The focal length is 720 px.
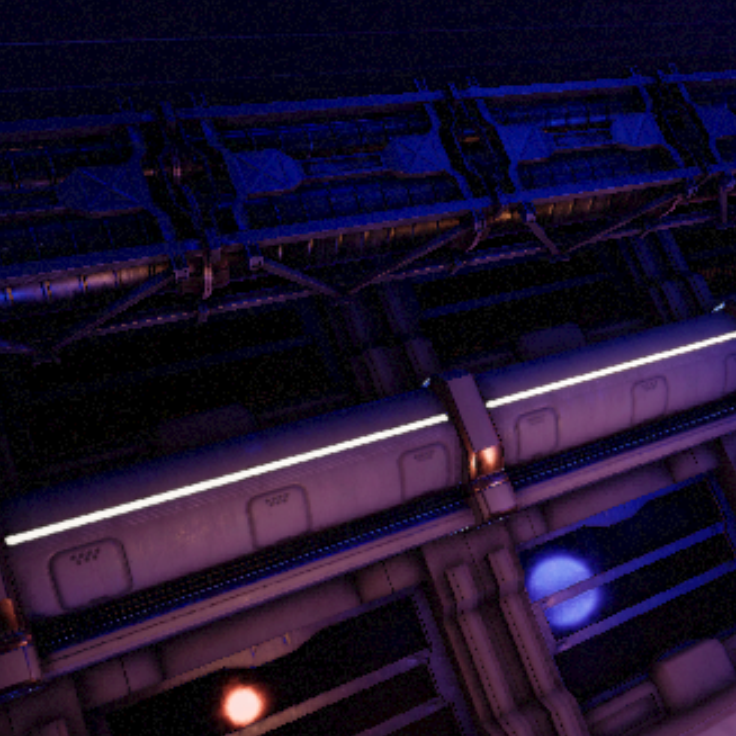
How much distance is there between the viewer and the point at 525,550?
911cm

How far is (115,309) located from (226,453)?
2329mm

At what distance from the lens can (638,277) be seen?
1114 centimetres

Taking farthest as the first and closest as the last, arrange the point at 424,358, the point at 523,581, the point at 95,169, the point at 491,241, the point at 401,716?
the point at 491,241, the point at 424,358, the point at 523,581, the point at 401,716, the point at 95,169

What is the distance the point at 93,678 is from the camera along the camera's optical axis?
6.85 meters

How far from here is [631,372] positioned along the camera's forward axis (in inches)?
359

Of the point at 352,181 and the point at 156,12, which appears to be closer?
the point at 352,181

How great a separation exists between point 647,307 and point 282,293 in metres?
6.80

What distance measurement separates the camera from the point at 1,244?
16.7ft

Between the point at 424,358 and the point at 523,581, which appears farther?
the point at 424,358

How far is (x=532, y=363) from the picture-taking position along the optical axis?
893 centimetres

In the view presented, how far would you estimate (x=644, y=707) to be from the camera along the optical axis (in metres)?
8.47

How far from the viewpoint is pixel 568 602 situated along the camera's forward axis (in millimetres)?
8989

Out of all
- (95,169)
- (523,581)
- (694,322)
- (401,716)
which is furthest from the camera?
(694,322)

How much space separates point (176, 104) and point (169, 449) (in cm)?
359

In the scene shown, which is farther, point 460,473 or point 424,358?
point 424,358

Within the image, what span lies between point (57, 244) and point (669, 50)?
8577 millimetres

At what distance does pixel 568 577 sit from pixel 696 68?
7.50 metres

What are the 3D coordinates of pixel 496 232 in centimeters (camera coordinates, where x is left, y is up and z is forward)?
(-123, 123, 693)

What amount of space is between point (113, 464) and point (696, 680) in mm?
7556

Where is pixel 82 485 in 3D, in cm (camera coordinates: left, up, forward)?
(268, -114, 680)

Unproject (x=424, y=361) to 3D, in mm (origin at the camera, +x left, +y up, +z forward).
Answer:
(-725, 36, 9077)

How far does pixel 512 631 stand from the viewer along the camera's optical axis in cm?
816
